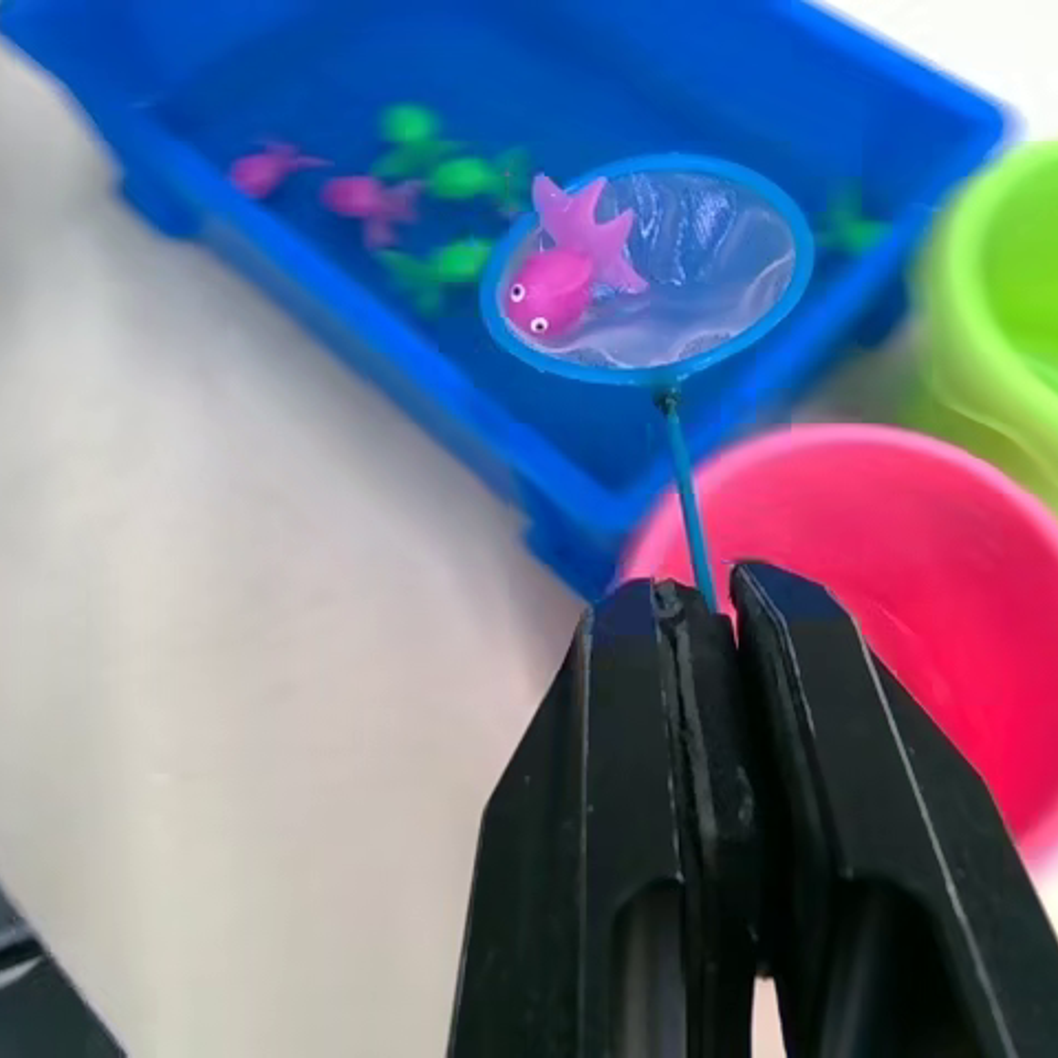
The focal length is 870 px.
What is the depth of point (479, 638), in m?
0.29
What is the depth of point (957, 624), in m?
0.23
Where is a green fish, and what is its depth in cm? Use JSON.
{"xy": [461, 177], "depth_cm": 32.4}
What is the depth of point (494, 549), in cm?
30.1
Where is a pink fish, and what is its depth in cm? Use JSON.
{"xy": [549, 292], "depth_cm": 20.1}
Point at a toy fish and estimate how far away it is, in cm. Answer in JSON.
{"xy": [261, 170], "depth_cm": 32.3}
